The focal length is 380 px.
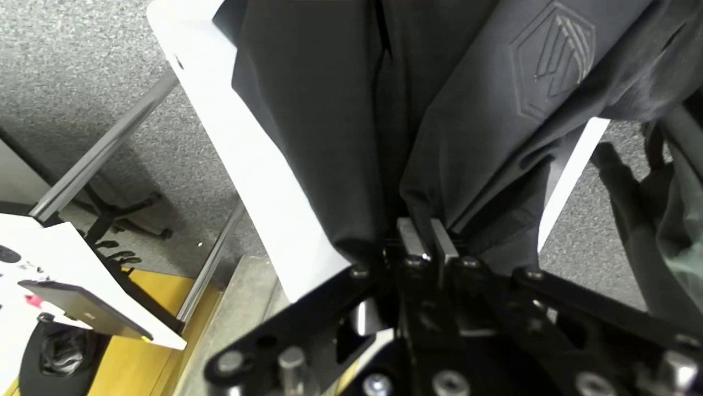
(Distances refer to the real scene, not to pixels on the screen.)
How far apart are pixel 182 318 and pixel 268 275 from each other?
2.675ft

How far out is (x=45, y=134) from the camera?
180.9cm

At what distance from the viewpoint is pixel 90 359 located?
5.873 feet

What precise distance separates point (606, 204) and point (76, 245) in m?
1.65

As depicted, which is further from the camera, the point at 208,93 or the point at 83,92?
the point at 83,92

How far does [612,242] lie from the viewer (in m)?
1.49

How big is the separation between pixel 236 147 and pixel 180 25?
0.16 metres

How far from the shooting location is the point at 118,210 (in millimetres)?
2040

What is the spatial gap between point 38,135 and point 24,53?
53.7cm

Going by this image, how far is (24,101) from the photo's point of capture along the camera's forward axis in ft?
5.43

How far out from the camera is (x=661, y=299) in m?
0.48

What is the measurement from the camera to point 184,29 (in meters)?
0.34

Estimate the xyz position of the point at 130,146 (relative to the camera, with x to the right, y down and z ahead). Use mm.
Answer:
(-988, -236, 1725)

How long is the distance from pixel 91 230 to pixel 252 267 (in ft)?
2.81

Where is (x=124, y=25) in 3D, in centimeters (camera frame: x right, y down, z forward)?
(-72.4, -56.4, 123.0)

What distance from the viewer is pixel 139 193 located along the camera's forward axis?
2024mm

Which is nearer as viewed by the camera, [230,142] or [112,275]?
[230,142]

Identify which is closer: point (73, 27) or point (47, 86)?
point (73, 27)

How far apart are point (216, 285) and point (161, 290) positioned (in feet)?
1.45

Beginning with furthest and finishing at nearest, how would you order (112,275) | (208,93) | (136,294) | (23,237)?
1. (136,294)
2. (112,275)
3. (23,237)
4. (208,93)

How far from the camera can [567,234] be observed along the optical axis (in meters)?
1.51

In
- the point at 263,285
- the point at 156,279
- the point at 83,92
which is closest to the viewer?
the point at 83,92

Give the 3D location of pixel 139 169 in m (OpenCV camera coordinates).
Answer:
(-1.017, -0.139, 1.851)
